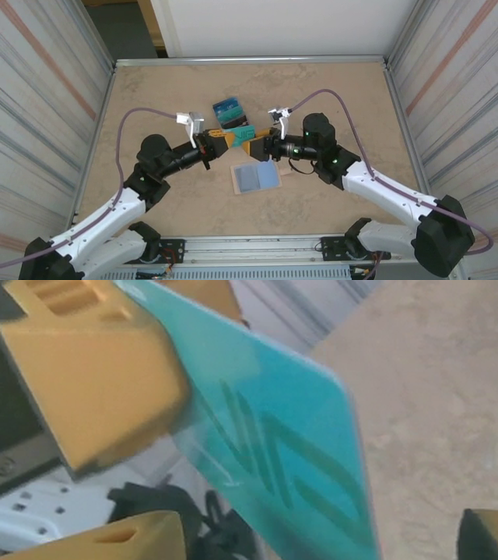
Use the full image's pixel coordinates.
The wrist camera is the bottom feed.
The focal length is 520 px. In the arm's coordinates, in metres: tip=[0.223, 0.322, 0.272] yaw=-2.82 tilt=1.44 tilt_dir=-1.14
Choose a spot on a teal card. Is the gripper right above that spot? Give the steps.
Teal card: at (286, 471)
Where the gripper would land: (324, 535)
Gap right in the image: about 0.007 m (measured parallel to the ground, though from here the point appears left of the landing spot)
Gap up in the image: about -0.003 m
Image right, in the arm's axes = (cos(yaw), sin(yaw)) = (cos(-2.82), sin(-2.82)) = (-0.949, -0.316)
Image up, in the arm's axes = (-sin(yaw), cos(yaw)) = (0.316, -0.949)
Move = gap right * image right + gap up * image up = 0.007 * (-0.949, -0.316) + (-0.003) * (0.316, -0.949) = (-0.008, 0.001) m
Goal = tip + move = (0.223, 0.322) + (-0.008, 0.001) = (0.215, 0.323) m
Length of the move = sqrt((-0.008)^2 + 0.001^2) = 0.008 m
Lined up (within 0.02 m)? 0.008 < 0.02, so yes
